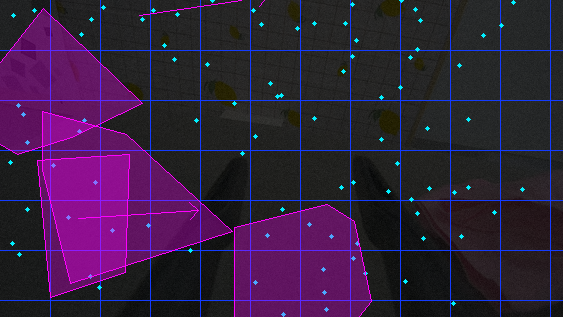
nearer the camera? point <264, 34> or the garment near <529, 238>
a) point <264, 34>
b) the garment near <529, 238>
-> b
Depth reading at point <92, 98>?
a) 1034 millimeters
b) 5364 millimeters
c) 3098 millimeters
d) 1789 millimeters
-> a
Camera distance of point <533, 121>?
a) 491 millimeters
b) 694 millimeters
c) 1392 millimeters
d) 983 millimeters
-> d
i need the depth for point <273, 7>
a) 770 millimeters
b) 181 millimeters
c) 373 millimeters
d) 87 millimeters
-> a
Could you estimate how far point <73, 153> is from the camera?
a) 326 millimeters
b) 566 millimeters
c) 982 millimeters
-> a
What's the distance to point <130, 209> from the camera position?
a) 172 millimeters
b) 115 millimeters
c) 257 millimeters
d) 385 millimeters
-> c
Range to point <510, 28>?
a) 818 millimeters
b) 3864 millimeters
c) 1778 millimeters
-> a
